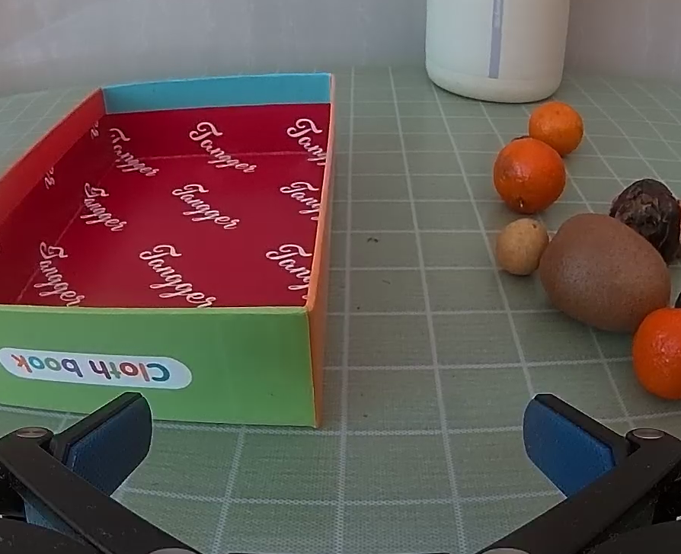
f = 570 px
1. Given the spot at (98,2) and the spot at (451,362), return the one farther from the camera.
spot at (98,2)
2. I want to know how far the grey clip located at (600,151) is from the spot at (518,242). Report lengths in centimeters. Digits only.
grey clip not found
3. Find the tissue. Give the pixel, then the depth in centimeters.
not in view
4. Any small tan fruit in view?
yes
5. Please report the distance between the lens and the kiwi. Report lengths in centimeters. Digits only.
21.8
